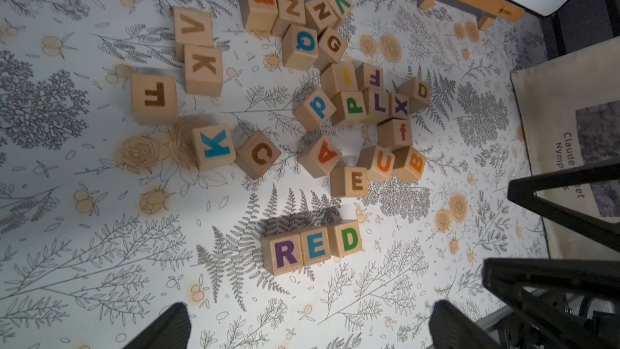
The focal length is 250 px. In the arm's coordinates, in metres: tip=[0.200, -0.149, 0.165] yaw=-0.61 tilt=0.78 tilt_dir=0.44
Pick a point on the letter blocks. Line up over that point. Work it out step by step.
Letter blocks: pixel (315, 246)
Where the gripper would land: (233, 257)
Offset right in the picture ≈ 0.070 m
Offset up in the picture ≈ 0.010 m
Picture right, in the arm's axes = (cos(yaw), sin(yaw)) = (cos(-0.61), sin(-0.61)) = (0.820, -0.573)
Picture up, in the arm's axes = (-sin(yaw), cos(yaw)) = (0.573, 0.820)
Move = offset right * picture right + offset up * picture up = 0.070 * (0.820, -0.573) + 0.010 * (0.573, 0.820) = (0.063, -0.032) m
New position = tip + move = (0.200, -0.149) + (0.063, -0.032) = (0.263, -0.181) m
Length of the move = sqrt(0.063^2 + (-0.032)^2) = 0.071 m
Lined up before moving (within 0.02 m)? 0.071 >= 0.02, so no
